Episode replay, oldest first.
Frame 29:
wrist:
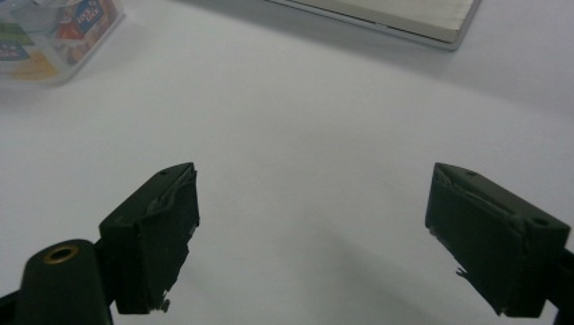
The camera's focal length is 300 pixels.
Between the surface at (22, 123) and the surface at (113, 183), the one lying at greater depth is the surface at (22, 123).
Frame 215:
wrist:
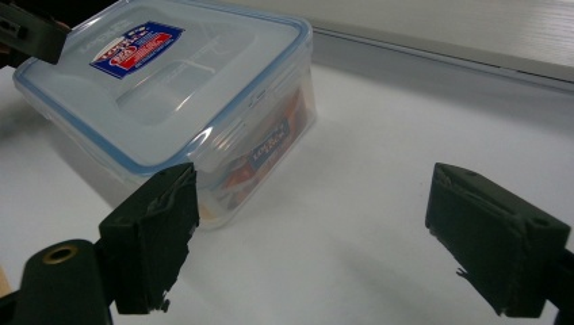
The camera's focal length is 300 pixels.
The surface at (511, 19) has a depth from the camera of 210 millimetres.
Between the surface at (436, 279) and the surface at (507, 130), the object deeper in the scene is the surface at (507, 130).
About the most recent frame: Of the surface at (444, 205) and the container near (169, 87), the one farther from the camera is the container near (169, 87).
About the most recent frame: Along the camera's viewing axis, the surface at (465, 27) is 215 millimetres out.
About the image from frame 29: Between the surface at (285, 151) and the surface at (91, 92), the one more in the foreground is the surface at (285, 151).
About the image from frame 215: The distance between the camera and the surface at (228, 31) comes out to 168 millimetres.
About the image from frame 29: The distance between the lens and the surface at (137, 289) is 65 millimetres.
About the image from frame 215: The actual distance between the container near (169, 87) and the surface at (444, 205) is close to 133 millimetres.
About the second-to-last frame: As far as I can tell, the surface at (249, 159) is 167 millimetres from the camera.
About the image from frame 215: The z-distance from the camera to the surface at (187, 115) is 135 millimetres.
